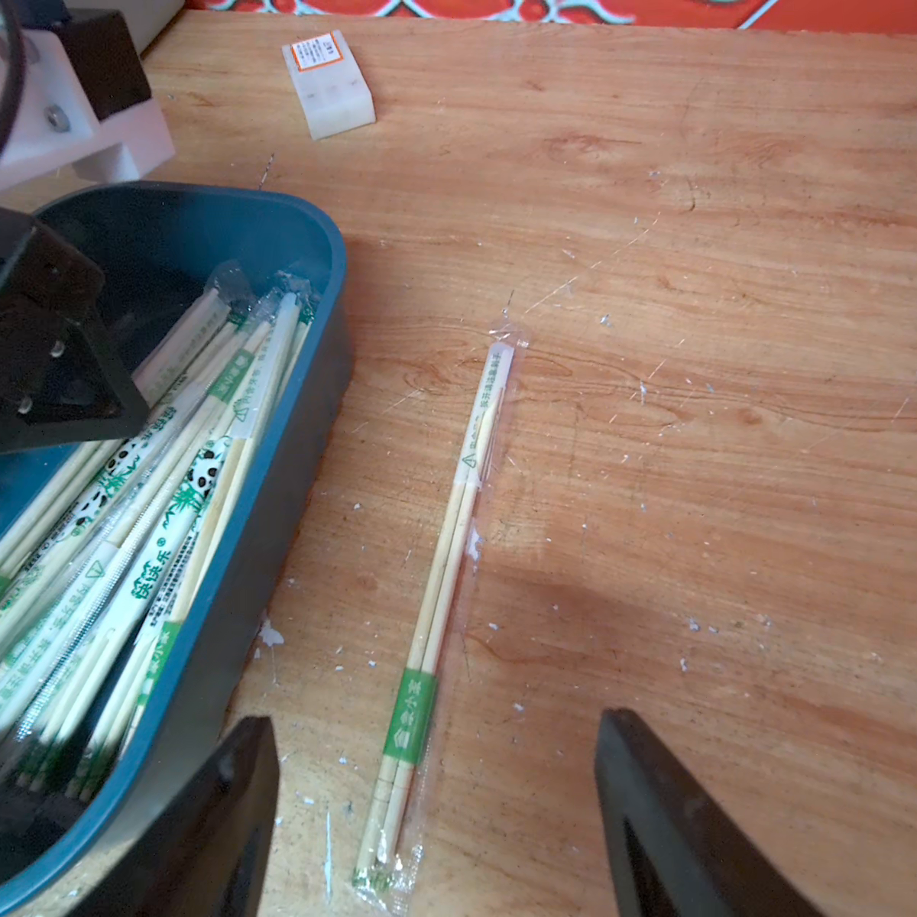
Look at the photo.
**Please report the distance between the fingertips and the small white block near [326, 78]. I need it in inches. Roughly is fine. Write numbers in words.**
Sixteen inches.

